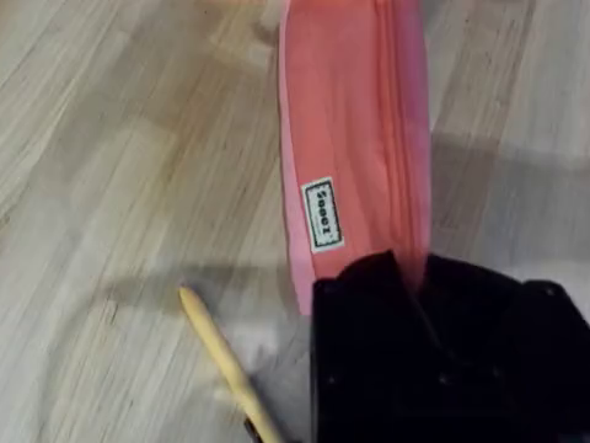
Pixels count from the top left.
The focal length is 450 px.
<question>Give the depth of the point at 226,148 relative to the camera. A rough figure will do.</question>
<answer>0.29 m</answer>
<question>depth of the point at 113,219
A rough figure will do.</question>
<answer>0.27 m</answer>
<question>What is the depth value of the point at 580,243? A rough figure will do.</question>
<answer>0.29 m</answer>
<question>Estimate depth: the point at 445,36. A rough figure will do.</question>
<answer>0.32 m</answer>
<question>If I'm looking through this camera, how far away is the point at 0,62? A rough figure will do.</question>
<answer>0.29 m</answer>
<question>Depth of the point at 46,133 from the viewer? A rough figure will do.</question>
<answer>0.28 m</answer>
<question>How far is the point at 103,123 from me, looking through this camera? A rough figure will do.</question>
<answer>0.29 m</answer>
